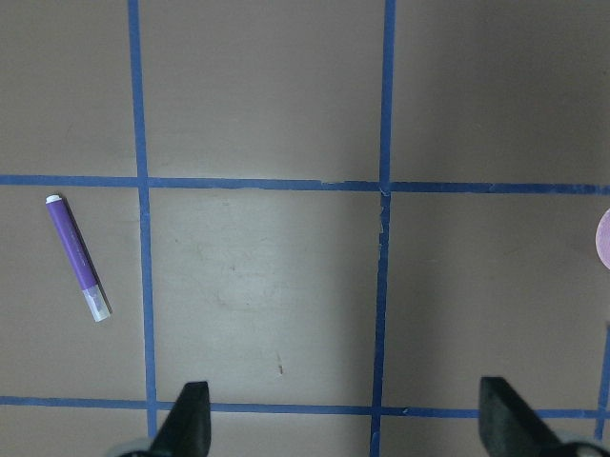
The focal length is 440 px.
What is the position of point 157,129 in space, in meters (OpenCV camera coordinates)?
(-0.146, -0.098, 0.432)

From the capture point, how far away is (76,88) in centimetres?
42.7

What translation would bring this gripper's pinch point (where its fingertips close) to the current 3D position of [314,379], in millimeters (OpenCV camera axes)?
(-6, 101, 310)

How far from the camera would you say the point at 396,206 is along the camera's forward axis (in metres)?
0.440

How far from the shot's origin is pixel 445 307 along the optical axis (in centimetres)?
45.6

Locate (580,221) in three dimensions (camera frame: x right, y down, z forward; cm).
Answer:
(27.2, -0.9, 43.9)

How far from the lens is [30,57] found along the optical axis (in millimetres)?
423

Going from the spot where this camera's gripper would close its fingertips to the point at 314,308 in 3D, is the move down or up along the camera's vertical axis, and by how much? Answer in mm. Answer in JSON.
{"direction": "down", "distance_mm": 24}

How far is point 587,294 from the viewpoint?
45.1 centimetres

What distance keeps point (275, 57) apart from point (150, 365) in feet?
1.119

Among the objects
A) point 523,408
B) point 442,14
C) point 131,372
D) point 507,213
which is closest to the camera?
point 523,408

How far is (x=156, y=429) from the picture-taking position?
1.583ft

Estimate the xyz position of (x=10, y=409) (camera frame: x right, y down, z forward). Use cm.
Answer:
(-32.6, 19.7, 48.1)

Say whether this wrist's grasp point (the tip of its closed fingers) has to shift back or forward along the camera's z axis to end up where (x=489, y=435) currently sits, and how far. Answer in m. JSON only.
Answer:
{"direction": "back", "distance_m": 0.023}

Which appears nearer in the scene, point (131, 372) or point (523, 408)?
point (523, 408)

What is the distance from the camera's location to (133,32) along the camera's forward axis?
1.372 feet

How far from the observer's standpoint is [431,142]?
430 mm

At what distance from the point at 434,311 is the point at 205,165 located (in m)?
0.276

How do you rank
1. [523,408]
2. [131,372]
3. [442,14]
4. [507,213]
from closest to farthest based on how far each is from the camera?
[523,408]
[442,14]
[507,213]
[131,372]

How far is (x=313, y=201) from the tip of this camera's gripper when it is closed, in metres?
0.293

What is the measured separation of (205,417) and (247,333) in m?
0.329

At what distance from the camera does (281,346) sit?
1.525 feet

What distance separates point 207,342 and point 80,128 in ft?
0.820

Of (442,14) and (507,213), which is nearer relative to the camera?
(442,14)

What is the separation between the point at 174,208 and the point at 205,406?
0.331 metres

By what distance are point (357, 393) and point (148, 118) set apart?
0.355m

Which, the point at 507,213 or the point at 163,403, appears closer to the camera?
the point at 507,213
